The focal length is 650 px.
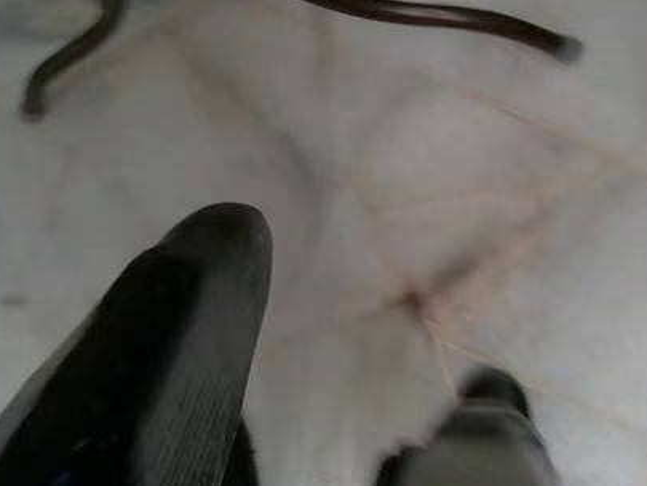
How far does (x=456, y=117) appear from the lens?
0.668 metres

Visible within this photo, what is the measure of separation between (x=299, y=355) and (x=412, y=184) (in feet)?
0.695

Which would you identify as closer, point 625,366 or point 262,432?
point 625,366

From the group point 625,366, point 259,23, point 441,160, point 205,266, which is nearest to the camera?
point 205,266

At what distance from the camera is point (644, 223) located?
601 mm

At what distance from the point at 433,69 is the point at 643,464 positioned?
17.26 inches

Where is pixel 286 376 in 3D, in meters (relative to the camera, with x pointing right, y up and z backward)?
(-0.036, -0.135, -0.686)

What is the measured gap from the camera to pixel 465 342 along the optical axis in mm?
636

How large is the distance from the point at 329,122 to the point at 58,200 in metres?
0.386

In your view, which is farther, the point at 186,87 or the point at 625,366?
the point at 186,87

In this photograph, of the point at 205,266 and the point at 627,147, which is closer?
the point at 205,266

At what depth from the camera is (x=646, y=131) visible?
0.611m

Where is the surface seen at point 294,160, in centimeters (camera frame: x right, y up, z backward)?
(-3.1, 9.3, -72.6)

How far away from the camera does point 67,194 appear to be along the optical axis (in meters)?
0.865

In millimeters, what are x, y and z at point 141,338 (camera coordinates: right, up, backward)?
(-17, -9, -64)

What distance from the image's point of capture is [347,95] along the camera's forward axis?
0.716 metres

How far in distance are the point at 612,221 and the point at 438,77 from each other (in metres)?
0.236

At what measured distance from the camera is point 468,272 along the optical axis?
64.3 cm

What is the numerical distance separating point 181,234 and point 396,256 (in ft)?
1.934

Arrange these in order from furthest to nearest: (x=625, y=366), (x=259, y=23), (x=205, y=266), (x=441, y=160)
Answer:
1. (x=259, y=23)
2. (x=441, y=160)
3. (x=625, y=366)
4. (x=205, y=266)

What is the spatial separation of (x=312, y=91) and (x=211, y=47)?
172mm

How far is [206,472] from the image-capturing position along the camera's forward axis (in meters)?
0.077

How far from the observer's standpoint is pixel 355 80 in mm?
715
